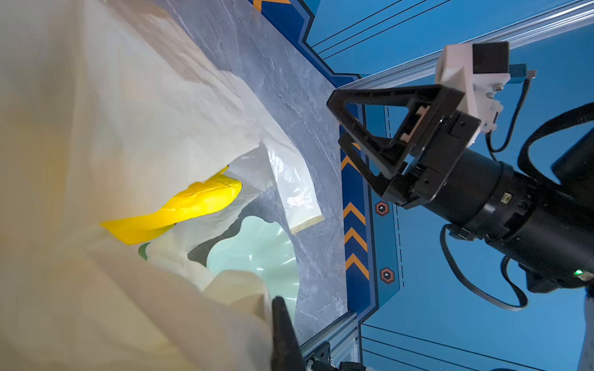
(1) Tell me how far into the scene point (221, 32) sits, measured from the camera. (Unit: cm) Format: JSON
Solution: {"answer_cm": 43}
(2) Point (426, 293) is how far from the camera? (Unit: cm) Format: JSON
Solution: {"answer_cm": 75}
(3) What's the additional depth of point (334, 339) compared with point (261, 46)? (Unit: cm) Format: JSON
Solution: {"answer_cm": 17}
